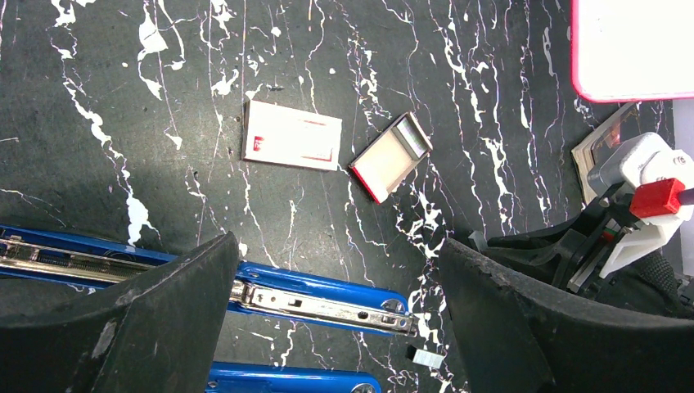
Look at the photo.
point x=110, y=32 observed depth ... 20.3 cm
point x=466, y=324 camera range ... 11.6 cm
3D distance between point x=359, y=306 and point x=239, y=369 ... 9.4 cm
viewer distance to point x=239, y=369 ... 24.4 cm
point x=573, y=268 vs point x=575, y=100 closest ... point x=573, y=268
depth reading for point x=254, y=201 ... 24.7 cm
depth to point x=359, y=306 ... 25.8 cm
